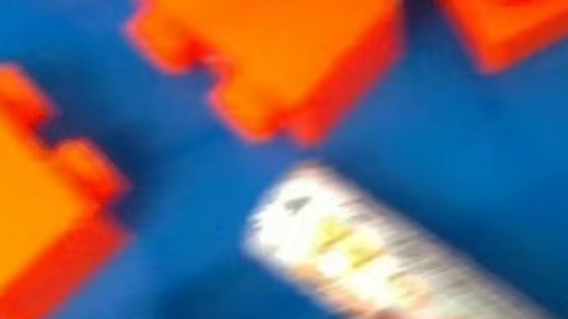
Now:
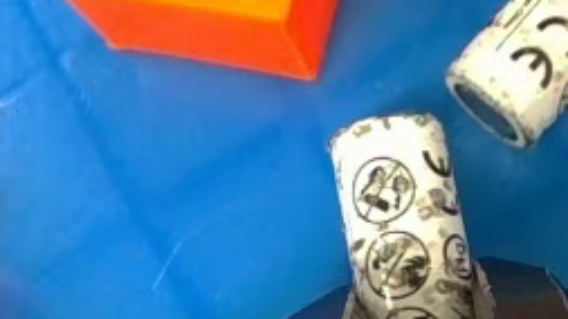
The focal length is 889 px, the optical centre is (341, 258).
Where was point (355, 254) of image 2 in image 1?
moved
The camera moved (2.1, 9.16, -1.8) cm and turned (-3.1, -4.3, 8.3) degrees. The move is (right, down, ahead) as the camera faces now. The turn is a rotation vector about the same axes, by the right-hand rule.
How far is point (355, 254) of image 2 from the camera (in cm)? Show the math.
Same point in image 1: it moved, so can't triangulate
Depth ≈ 10.0 cm
